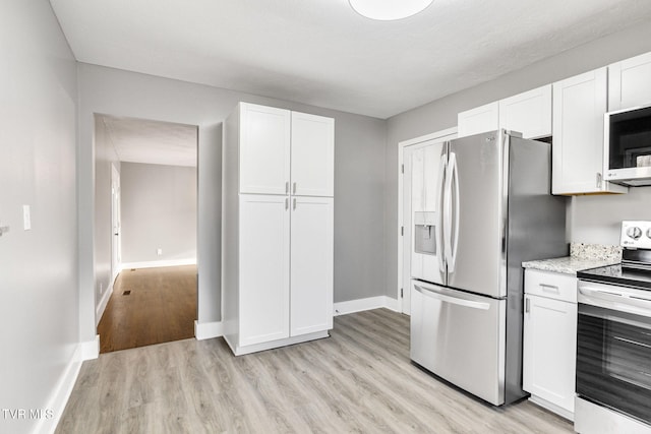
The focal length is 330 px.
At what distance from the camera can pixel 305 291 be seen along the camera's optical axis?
10.6 ft

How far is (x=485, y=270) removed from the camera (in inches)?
88.0

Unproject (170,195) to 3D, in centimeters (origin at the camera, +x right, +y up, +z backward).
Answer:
(-385, 53, -829)

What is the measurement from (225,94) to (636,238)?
3596 mm

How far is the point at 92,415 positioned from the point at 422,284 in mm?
2434

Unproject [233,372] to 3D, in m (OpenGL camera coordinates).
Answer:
(-0.73, -1.24, -2.66)

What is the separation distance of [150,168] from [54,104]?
6.43 m

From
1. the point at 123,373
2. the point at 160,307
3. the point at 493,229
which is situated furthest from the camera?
the point at 160,307

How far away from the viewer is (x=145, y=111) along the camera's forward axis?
3121 millimetres

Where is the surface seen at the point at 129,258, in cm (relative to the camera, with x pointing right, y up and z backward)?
(-457, -97, -780)

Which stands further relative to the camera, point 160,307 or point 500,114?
point 160,307

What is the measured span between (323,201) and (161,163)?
243 inches

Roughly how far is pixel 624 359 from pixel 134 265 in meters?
8.59

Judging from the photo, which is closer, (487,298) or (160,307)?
(487,298)

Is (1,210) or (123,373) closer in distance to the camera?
(1,210)

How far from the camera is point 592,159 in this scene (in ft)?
7.17

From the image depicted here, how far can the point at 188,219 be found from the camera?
8523mm

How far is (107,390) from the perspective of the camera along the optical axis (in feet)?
7.80

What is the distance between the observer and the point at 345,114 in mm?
4242

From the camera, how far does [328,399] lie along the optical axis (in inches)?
89.9

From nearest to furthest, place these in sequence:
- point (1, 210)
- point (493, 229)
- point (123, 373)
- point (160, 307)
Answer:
point (1, 210)
point (493, 229)
point (123, 373)
point (160, 307)

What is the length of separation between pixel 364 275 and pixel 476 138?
99.4 inches

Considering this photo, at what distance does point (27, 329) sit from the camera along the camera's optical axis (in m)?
1.60
